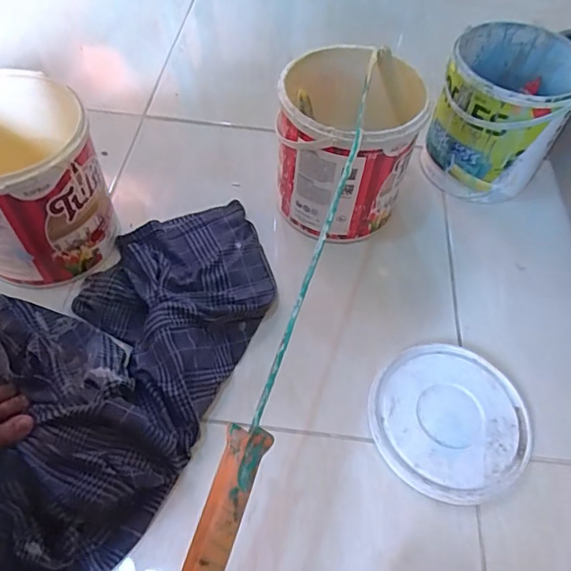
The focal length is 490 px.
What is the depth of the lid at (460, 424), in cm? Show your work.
Opposite edges: (368, 424), (530, 424)
True size ≈ 18.3 cm
Size in pixels = 530 - 368 = 162 px
Distance from the camera = focal length * true size / size in pixels = 490 * 18.3 / 162 = 55.4 cm
